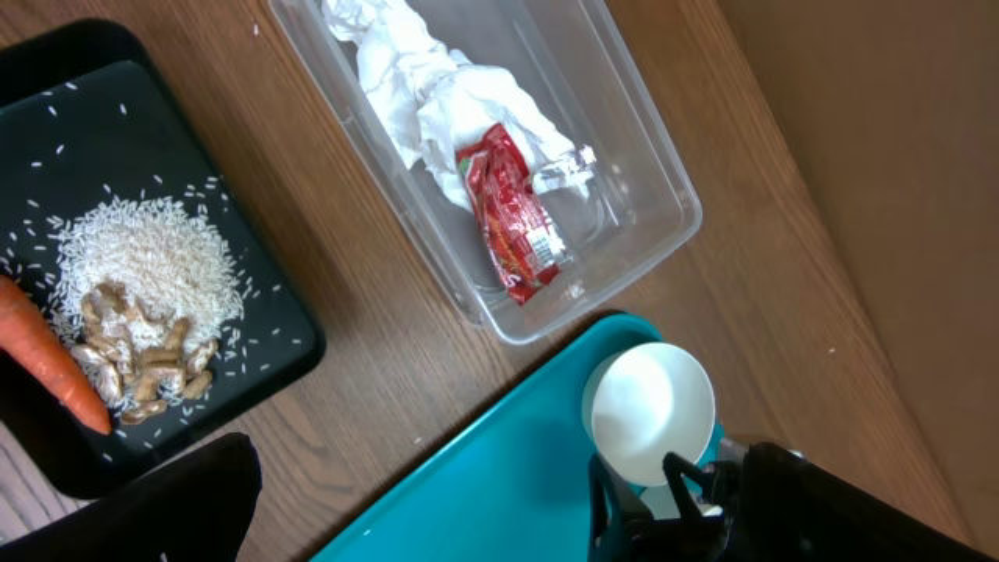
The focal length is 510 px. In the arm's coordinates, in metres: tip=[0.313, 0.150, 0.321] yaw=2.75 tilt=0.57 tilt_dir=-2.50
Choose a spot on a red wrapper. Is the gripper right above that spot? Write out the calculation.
Red wrapper: pixel (525, 244)
Spot straight below the gripper: (370, 333)
Offset right in the picture ≈ 0.119 m
Offset up in the picture ≈ 0.074 m
Picture right, in the arm's axes = (cos(yaw), sin(yaw)) = (cos(2.75), sin(2.75)) = (-0.924, 0.382)
Picture up, in the arm's axes = (-sin(yaw), cos(yaw)) = (-0.382, -0.924)
Move = offset right * picture right + offset up * picture up = 0.119 * (-0.924, 0.382) + 0.074 * (-0.382, -0.924) = (-0.138, -0.023) m
Goal = tip + move = (0.313, 0.150) + (-0.138, -0.023) = (0.175, 0.127) m
Length of the move = sqrt((-0.138)^2 + (-0.023)^2) = 0.140 m
Lined up (within 0.02 m)? 0.140 >= 0.02, so no
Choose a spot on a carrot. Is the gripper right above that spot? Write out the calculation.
Carrot: pixel (28, 341)
Spot straight below the gripper: (370, 333)
Offset right in the picture ≈ -0.217 m
Offset up in the picture ≈ -0.002 m
Picture right, in the arm's axes = (cos(yaw), sin(yaw)) = (cos(2.75), sin(2.75)) = (-0.924, 0.382)
Picture up, in the arm's axes = (-sin(yaw), cos(yaw)) = (-0.382, -0.924)
Move = offset right * picture right + offset up * picture up = -0.217 * (-0.924, 0.382) + (-0.002) * (-0.382, -0.924) = (0.201, -0.081) m
Goal = tip + move = (0.313, 0.150) + (0.201, -0.081) = (0.514, 0.069) m
Length of the move = sqrt(0.201^2 + (-0.081)^2) = 0.217 m
Lined up (within 0.02 m)? 0.217 >= 0.02, so no
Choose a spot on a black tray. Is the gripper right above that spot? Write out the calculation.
Black tray: pixel (133, 150)
Spot straight below the gripper: (370, 333)
Offset right in the picture ≈ -0.168 m
Offset up in the picture ≈ 0.132 m
Picture right, in the arm's axes = (cos(yaw), sin(yaw)) = (cos(2.75), sin(2.75)) = (-0.924, 0.382)
Picture up, in the arm's axes = (-sin(yaw), cos(yaw)) = (-0.382, -0.924)
Move = offset right * picture right + offset up * picture up = -0.168 * (-0.924, 0.382) + 0.132 * (-0.382, -0.924) = (0.105, -0.186) m
Goal = tip + move = (0.313, 0.150) + (0.105, -0.186) = (0.418, -0.036) m
Length of the move = sqrt(0.105^2 + (-0.186)^2) = 0.214 m
Lined up (within 0.02 m)? 0.214 >= 0.02, so no
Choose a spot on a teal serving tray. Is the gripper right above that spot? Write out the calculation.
Teal serving tray: pixel (490, 505)
Spot straight below the gripper: (370, 333)
Offset right in the picture ≈ 0.102 m
Offset up in the picture ≈ -0.147 m
Picture right, in the arm's axes = (cos(yaw), sin(yaw)) = (cos(2.75), sin(2.75)) = (-0.924, 0.382)
Picture up, in the arm's axes = (-sin(yaw), cos(yaw)) = (-0.382, -0.924)
Move = offset right * picture right + offset up * picture up = 0.102 * (-0.924, 0.382) + (-0.147) * (-0.382, -0.924) = (-0.038, 0.175) m
Goal = tip + move = (0.313, 0.150) + (-0.038, 0.175) = (0.275, 0.325) m
Length of the move = sqrt((-0.038)^2 + 0.175^2) = 0.179 m
Lined up (within 0.02 m)? 0.179 >= 0.02, so no
